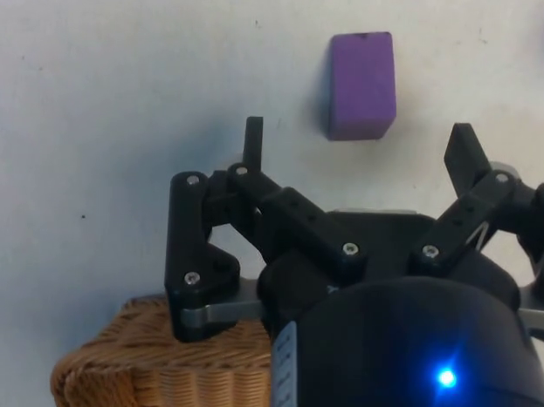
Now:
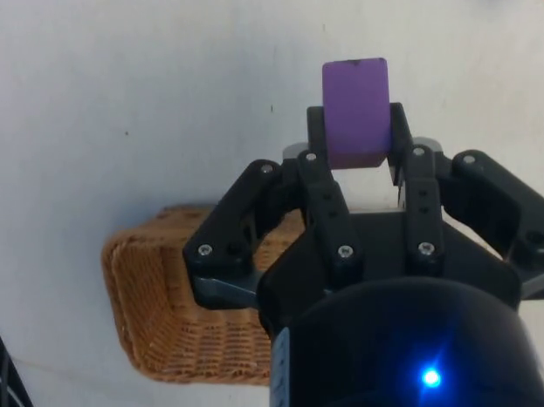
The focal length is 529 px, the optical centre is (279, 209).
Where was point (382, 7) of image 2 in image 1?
[417, 76]
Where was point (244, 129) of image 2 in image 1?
hidden
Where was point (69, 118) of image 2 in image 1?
[5, 201]
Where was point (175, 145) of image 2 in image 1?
[144, 232]
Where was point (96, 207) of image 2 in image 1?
[44, 300]
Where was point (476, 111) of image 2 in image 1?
hidden
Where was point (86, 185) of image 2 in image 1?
[29, 276]
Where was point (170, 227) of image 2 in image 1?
[140, 342]
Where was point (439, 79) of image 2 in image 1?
hidden
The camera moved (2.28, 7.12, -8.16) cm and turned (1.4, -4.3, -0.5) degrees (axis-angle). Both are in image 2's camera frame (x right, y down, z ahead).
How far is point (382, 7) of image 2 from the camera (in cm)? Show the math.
In image 1: (417, 76)
Lens distortion: small
Without the rotation = (417, 76) rotated by (-1.4, 4.3, 0.5) degrees = (461, 88)
Shift in y = 88 - 7 = 81 px
Pixels from centre = 88 - 209 = -121 px
Depth = (focal length · move down - pixels from centre · move ahead) / shift = (529 · 7.12 - (-121) · (-8.16)) / 81 = (3766.48 - 987.36) / 81 = 2779.12 / 81 = 34.3 cm
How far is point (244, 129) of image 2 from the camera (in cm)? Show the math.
In image 1: hidden, so can't triangulate
Depth by eye ≈ 40.2 cm
